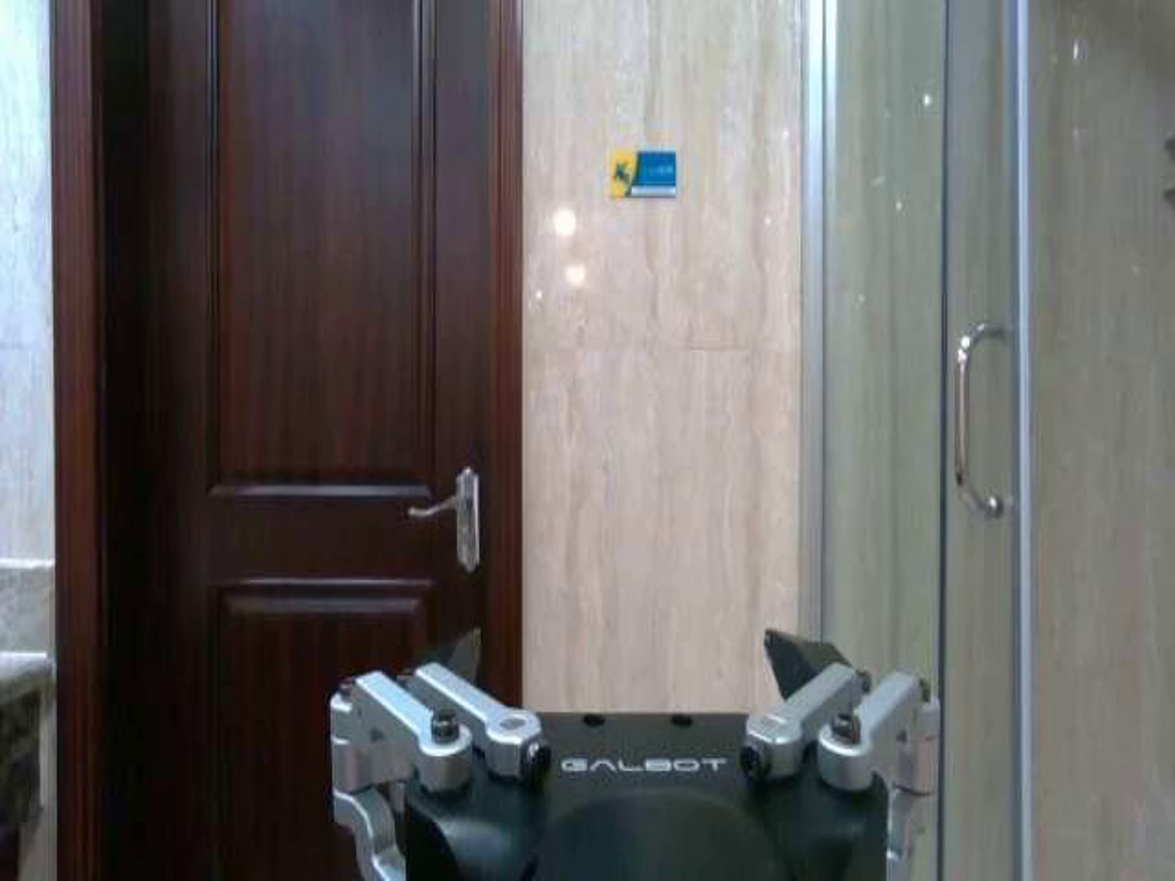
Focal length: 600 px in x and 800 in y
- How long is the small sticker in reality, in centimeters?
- About 12.0 cm.
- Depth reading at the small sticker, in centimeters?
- About 108.1 cm.
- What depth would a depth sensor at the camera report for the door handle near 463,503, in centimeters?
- About 115.2 cm.
